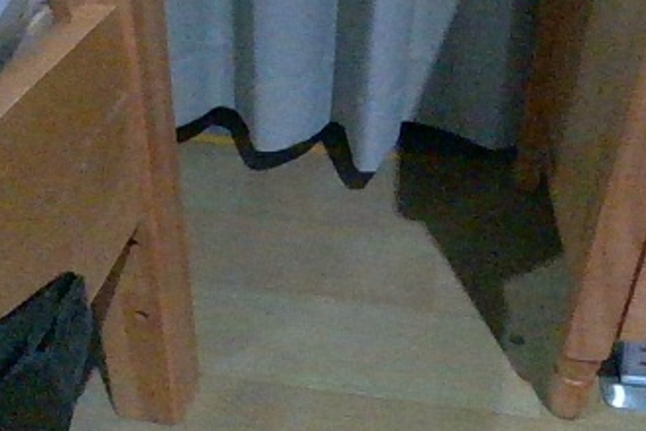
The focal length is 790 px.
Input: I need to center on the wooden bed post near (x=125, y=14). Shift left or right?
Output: left
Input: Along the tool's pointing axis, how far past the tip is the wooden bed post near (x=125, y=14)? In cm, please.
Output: 37.2
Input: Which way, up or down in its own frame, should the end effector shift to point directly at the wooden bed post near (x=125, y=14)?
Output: down
